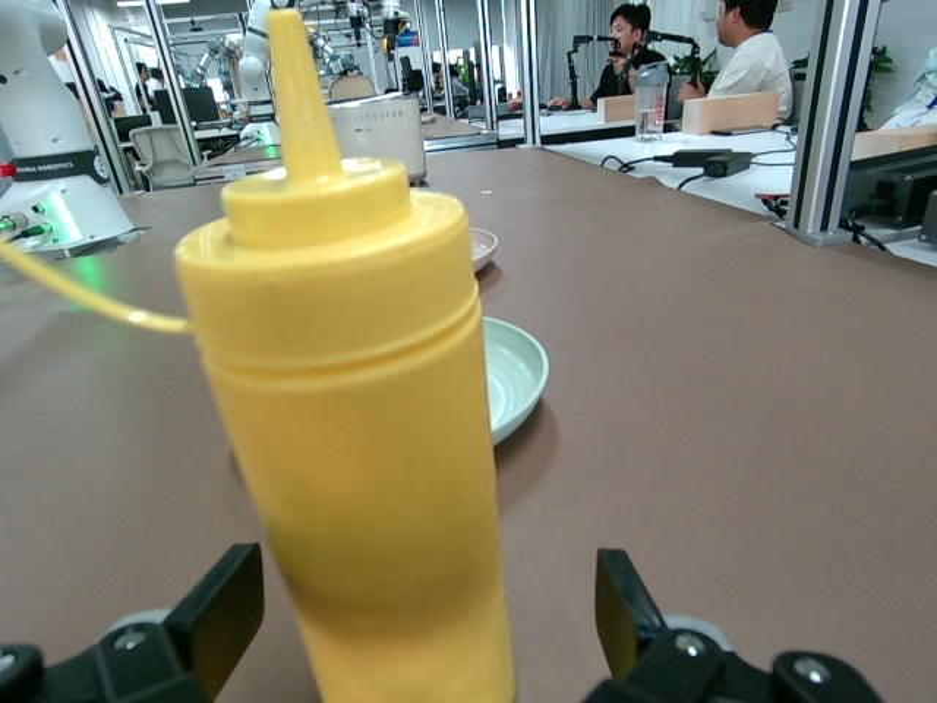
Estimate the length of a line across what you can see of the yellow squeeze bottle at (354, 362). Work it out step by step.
Actual size ≈ 5.7 cm
Edges: (211, 384), (481, 343)
Size in the image = √((481 − 211)² + (384 − 343)²) = 273 px
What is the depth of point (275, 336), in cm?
10.1
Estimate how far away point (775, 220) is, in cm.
70.3
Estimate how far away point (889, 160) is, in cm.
70.3
